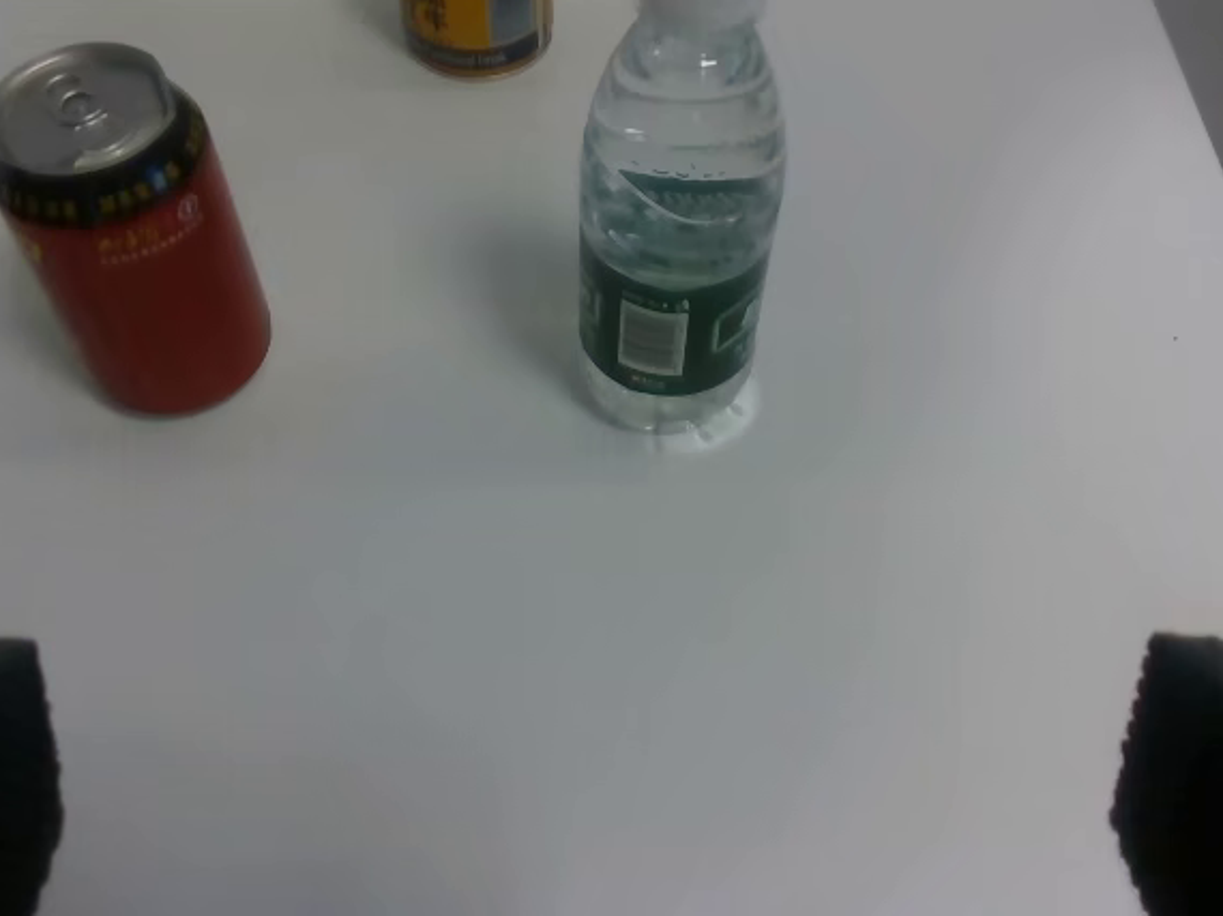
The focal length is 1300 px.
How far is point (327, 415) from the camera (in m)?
0.45
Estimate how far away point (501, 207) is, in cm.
50.8
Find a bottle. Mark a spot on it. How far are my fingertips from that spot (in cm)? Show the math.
Where the fingertips would meet: at (602, 726), depth ≈ 12.0 cm
Bottle: at (679, 207), depth ≈ 35.6 cm
Forward = object depth − fingertip depth = 35.6 − 12.0 = 23.6 cm
Right of the fingertips ≈ 2.6 cm
Down from the fingertips ≈ -8.3 cm
Distance = √(forward² + right² + down²) = √(23.6² + 2.6² + (-8.3)²) = 25.2 cm
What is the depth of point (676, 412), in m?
0.43
